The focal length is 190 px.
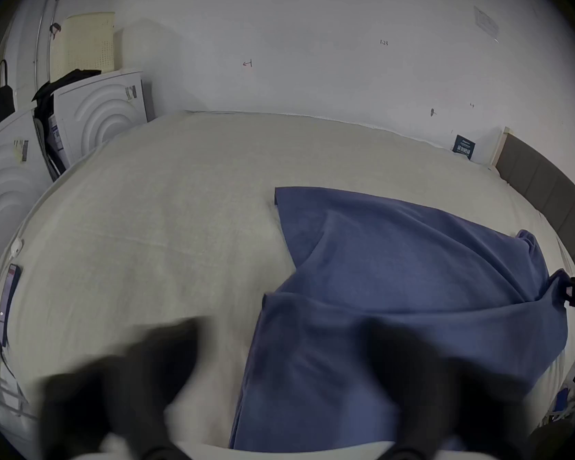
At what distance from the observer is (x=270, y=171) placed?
322 mm

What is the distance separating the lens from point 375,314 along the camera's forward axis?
151 millimetres

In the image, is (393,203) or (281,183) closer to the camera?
(393,203)

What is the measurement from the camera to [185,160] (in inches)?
13.69

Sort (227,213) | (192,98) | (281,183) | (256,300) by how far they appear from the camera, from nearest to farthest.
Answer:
(256,300) → (227,213) → (281,183) → (192,98)

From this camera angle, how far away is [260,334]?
0.137 m

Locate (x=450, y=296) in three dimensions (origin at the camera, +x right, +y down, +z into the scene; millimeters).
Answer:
(184, 75, 162)

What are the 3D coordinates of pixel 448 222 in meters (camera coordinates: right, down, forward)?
(0.252, -0.012, 0.237)

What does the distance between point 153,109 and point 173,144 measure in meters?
0.881

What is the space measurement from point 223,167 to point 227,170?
1.7 centimetres

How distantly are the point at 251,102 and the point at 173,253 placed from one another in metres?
0.959

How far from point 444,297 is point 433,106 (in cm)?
109.8

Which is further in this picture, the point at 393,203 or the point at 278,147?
the point at 278,147

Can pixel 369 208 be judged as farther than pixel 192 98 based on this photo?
No

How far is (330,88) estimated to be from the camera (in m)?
0.768

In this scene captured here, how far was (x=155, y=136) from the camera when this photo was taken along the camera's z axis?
497 mm

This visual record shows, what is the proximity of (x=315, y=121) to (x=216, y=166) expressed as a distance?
1.733ft

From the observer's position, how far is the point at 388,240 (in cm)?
21.4

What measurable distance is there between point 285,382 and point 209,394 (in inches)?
2.24

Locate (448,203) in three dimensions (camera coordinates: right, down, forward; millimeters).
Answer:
(334, -55, 312)

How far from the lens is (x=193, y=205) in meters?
0.245

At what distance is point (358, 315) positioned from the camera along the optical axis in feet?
0.491

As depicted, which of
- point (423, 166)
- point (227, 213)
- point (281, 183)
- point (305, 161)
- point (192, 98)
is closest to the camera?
point (227, 213)
